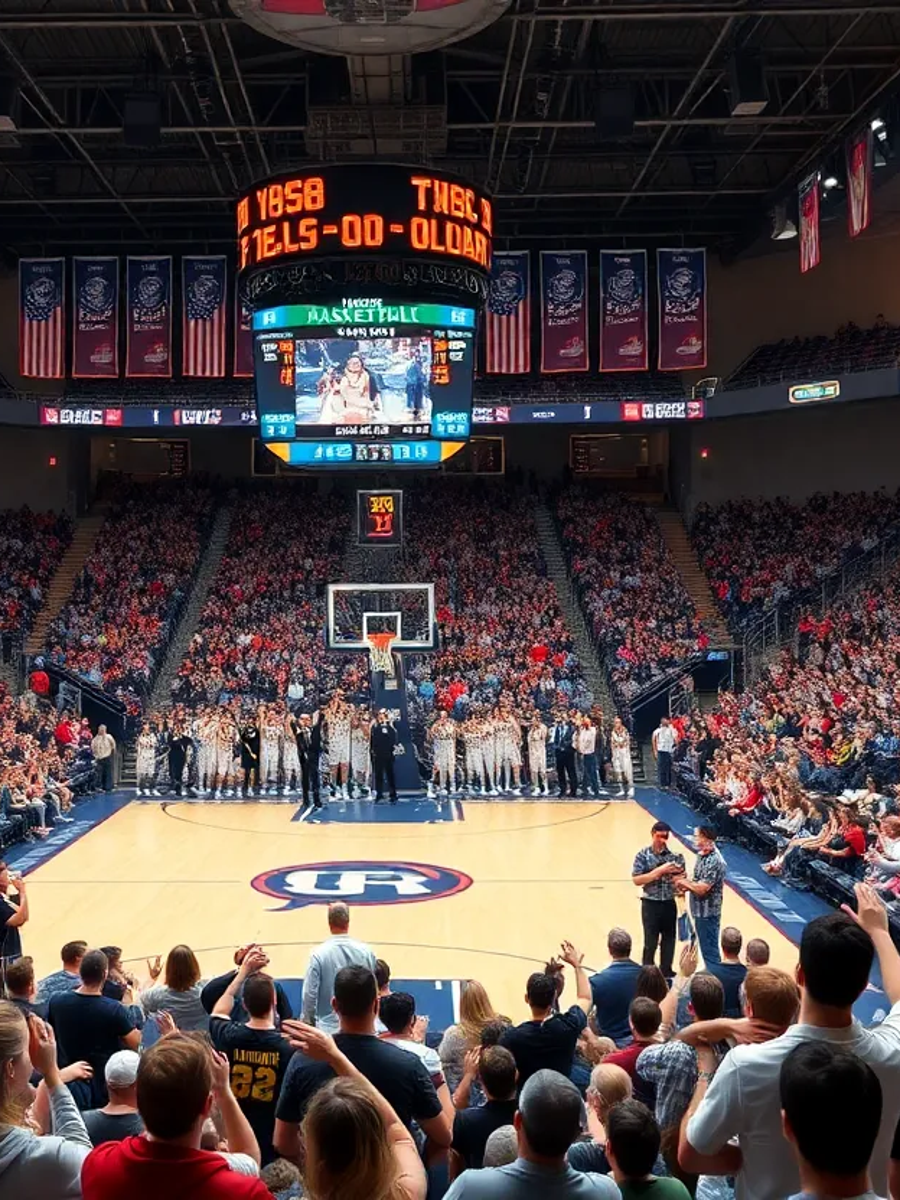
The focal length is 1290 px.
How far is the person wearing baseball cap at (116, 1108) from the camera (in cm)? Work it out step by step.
Opposite edges: (114, 1053), (118, 1140)
True size ~ 30.6 cm
Size in pixels = sqrt((118 - 114)**2 + (1140 - 1053)**2) = 87 px
Depth = focal length * true size / size in pixels = 1290 * 30.6 / 87 = 453.7 cm
